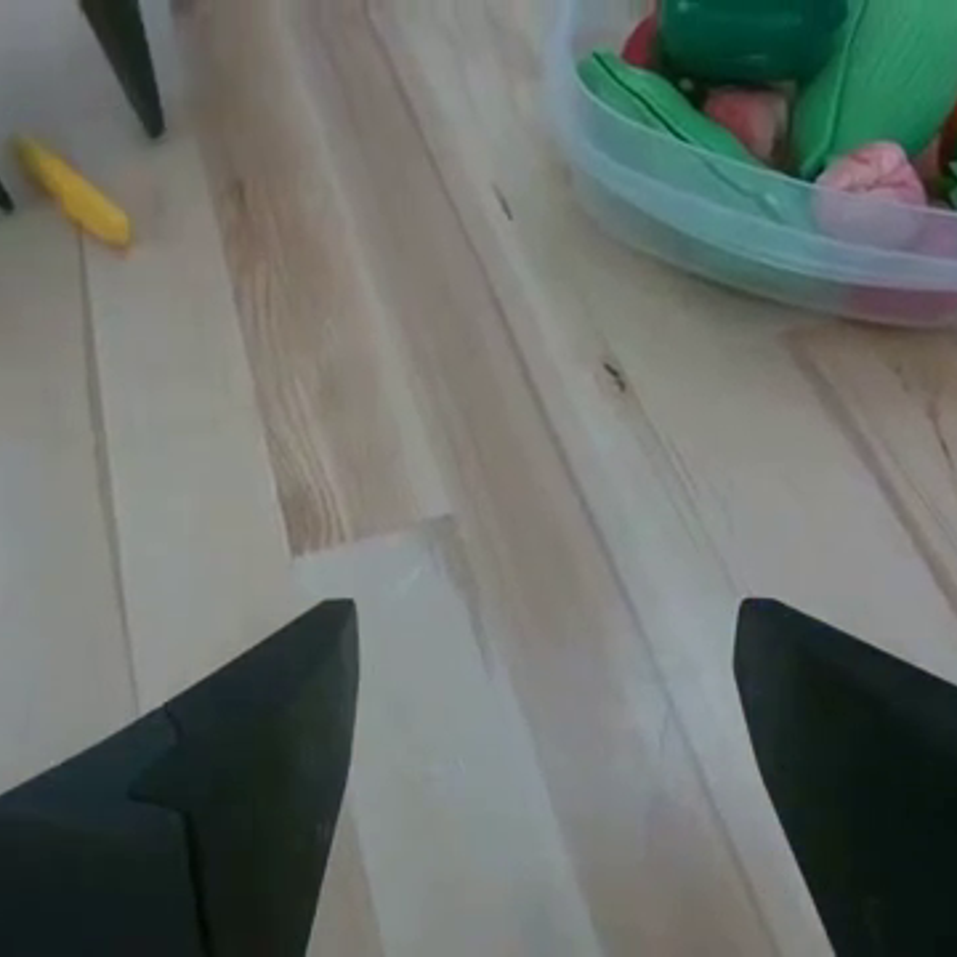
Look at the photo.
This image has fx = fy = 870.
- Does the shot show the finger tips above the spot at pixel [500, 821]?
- Yes.
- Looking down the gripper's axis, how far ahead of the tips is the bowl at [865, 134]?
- 17.1 centimeters.
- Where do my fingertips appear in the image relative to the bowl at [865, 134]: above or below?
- Below.
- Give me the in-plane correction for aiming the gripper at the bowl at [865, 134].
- 10.3 centimeters right and 6.3 centimeters up.
